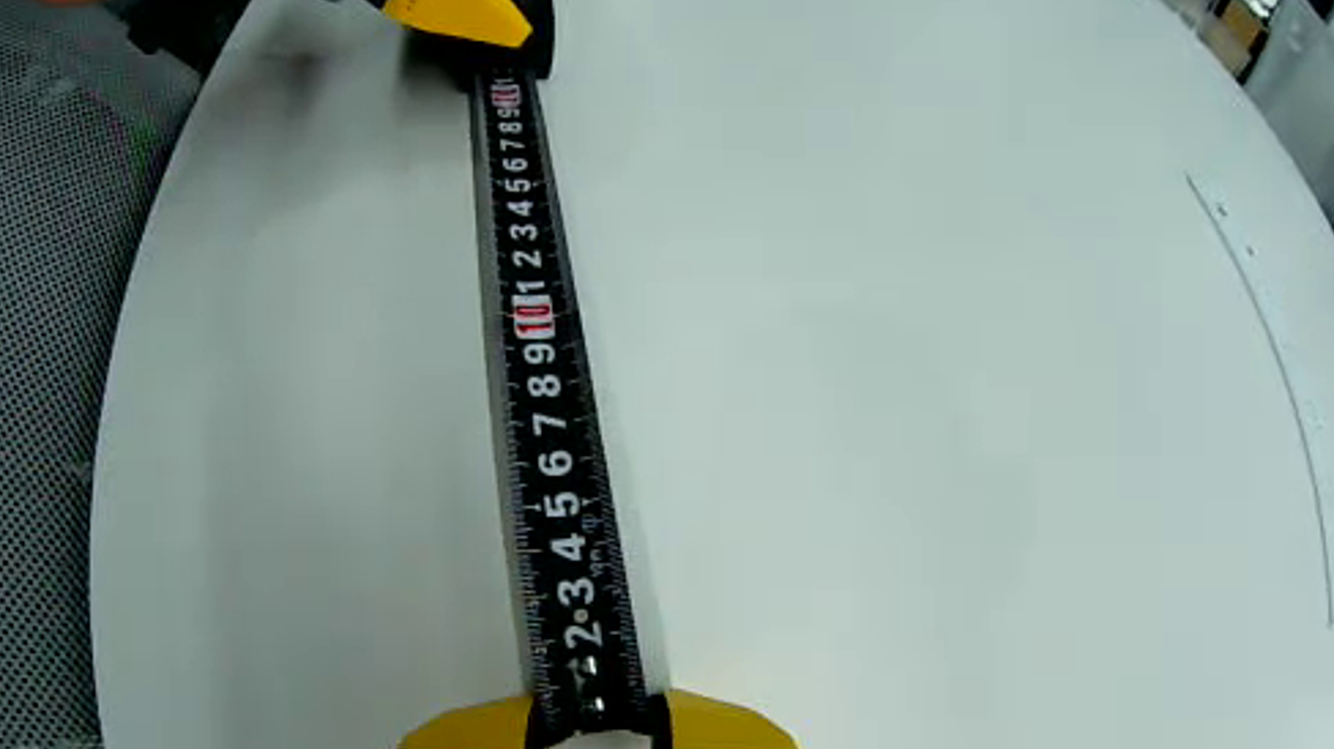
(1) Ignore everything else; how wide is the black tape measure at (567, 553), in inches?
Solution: I'd estimate 0.8 inches.
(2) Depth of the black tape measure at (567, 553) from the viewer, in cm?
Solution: I'd estimate 11.6 centimetres.
